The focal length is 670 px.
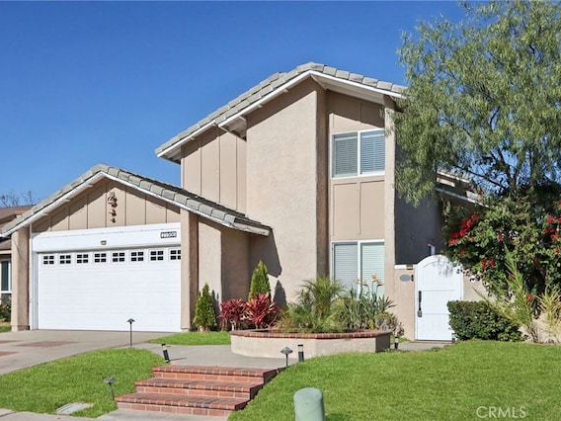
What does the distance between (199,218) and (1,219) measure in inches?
710

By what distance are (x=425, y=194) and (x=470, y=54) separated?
3.43m

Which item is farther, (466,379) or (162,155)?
(162,155)

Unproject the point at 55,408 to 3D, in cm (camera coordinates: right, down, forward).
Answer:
(-363, 320, 1090)

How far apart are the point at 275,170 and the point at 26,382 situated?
31.1ft

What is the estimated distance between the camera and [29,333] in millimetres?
20595

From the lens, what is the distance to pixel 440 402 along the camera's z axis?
938 cm

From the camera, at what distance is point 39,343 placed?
700 inches

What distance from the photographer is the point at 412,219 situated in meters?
20.2

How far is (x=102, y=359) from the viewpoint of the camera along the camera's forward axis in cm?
1405

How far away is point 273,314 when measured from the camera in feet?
60.2

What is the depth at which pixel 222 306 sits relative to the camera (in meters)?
18.4

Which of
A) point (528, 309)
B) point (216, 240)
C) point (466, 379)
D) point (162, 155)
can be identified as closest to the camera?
point (466, 379)

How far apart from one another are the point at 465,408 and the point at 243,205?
12461mm

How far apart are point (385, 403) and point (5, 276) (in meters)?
21.8

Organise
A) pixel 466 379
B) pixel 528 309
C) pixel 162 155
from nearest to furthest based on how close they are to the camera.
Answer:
pixel 466 379 → pixel 528 309 → pixel 162 155

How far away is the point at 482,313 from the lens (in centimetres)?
1439

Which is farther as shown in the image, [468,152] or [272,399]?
[468,152]

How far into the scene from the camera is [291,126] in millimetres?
19419

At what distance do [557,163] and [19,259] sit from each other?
53.6 feet

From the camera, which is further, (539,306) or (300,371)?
(539,306)

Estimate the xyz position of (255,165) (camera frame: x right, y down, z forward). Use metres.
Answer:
(-0.75, -1.33, 19.95)

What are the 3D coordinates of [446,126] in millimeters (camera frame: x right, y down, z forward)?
(3856, -1957, 15510)
